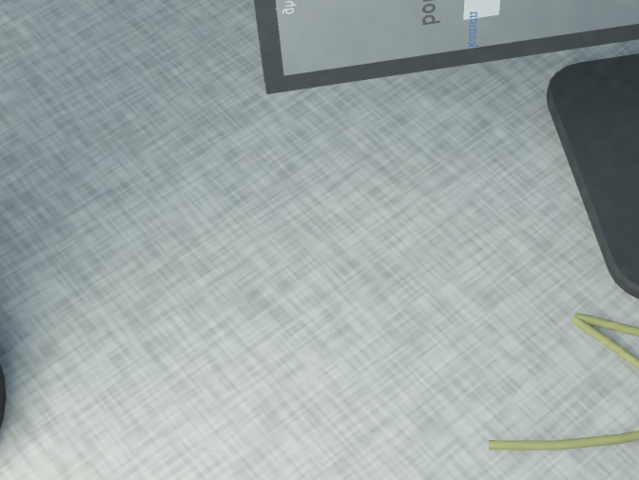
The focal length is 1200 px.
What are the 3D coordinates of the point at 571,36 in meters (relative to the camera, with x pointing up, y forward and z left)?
(0.095, 0.559, -0.119)

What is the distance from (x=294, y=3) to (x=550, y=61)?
0.250 metres

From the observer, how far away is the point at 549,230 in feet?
2.107

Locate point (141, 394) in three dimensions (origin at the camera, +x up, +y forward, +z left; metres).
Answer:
(-0.076, 0.596, 0.088)

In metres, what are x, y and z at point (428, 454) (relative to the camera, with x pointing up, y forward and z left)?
(-0.102, 0.567, -0.052)

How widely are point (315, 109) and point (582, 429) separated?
250 mm

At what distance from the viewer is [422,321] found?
0.612 m

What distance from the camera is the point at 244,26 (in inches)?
29.51

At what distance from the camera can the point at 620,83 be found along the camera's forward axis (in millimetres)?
690

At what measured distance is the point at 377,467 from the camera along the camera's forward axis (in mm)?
565

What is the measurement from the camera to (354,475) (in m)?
0.563

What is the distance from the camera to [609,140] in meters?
0.664

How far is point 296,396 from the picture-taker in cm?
59.0

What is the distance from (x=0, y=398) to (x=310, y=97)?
25.2 cm

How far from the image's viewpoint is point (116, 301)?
63.0 centimetres
